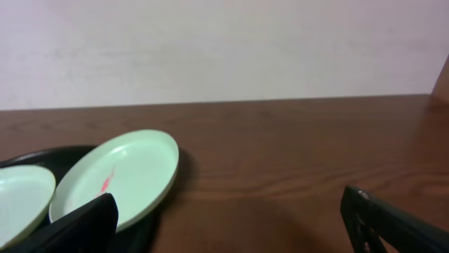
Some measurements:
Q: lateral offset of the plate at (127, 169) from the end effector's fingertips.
Left 150 mm

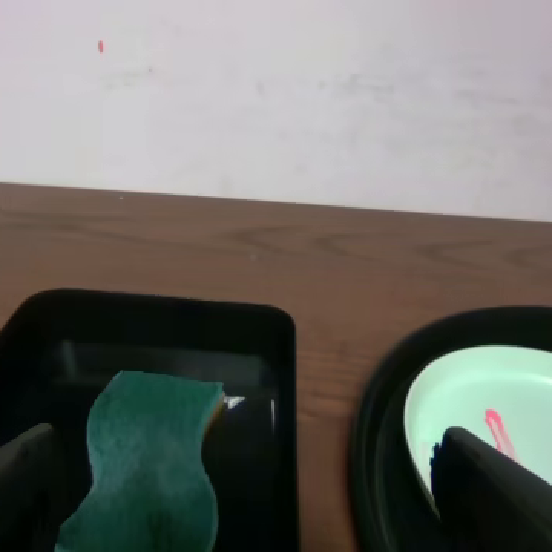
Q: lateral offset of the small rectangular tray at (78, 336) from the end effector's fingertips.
Left 126 mm

